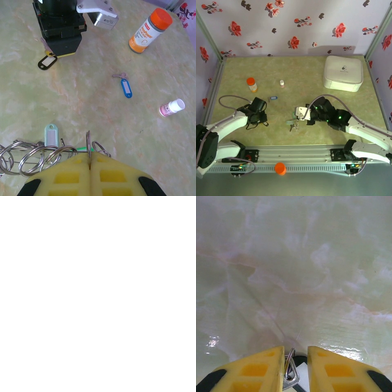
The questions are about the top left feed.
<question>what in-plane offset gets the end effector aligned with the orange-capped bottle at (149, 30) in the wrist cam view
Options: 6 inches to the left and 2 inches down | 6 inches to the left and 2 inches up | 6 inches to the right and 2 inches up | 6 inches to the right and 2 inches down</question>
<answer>6 inches to the right and 2 inches up</answer>
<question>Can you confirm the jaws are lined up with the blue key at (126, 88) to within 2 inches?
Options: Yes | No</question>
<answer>No</answer>
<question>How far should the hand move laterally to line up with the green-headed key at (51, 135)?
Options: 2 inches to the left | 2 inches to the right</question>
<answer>2 inches to the left</answer>
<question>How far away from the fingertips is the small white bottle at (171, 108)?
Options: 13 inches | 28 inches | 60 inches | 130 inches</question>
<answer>13 inches</answer>
